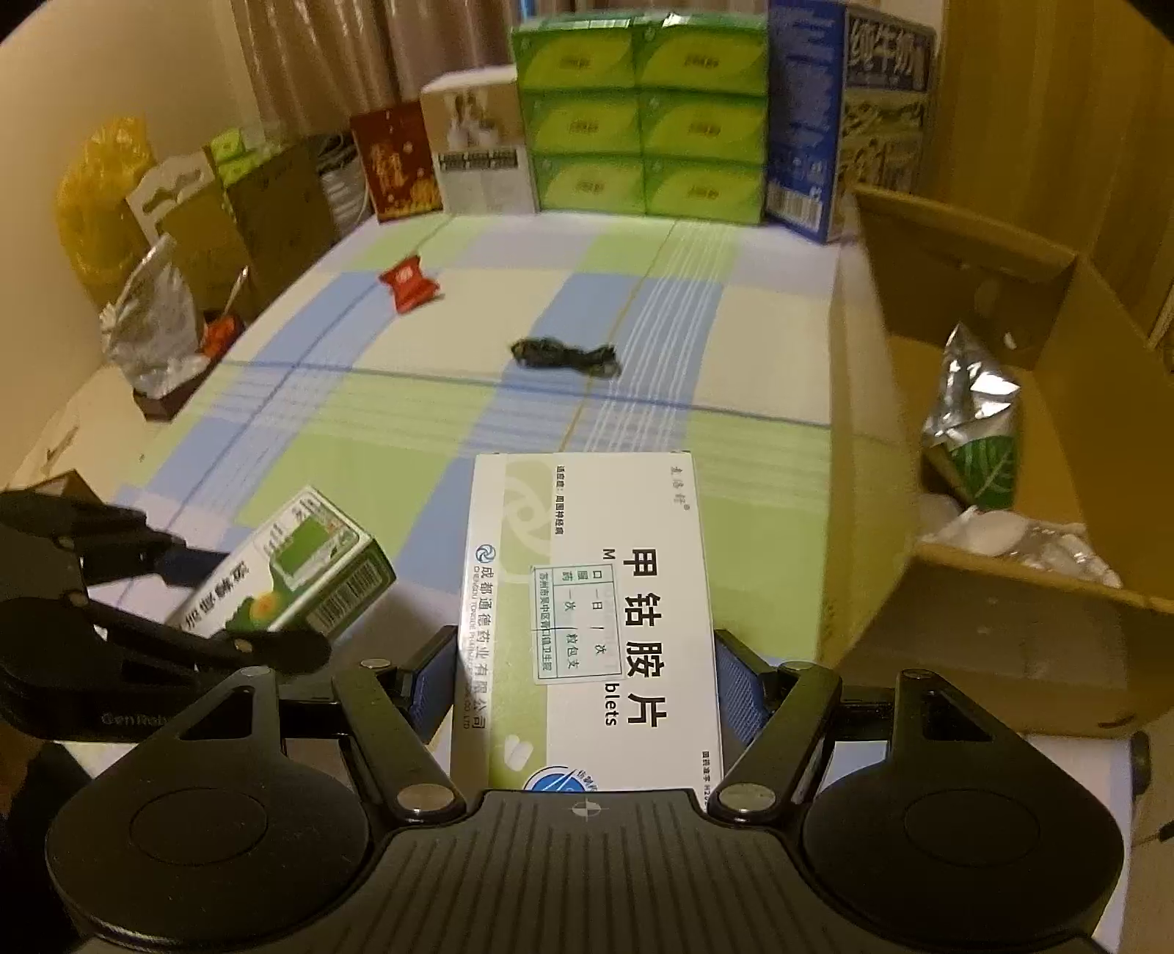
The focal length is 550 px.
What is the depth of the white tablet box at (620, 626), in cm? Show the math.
Actual size ≈ 5.9 cm
Edges: (460, 621), (711, 629)
Size in the image = √((711 - 460)² + (629 - 621)²) = 251 px
Distance from the camera = focal length × actual size / size in the image = 550 × 5.9 / 251 = 12.9 cm
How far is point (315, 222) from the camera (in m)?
1.166
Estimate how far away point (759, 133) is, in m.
0.450
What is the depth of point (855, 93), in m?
0.381
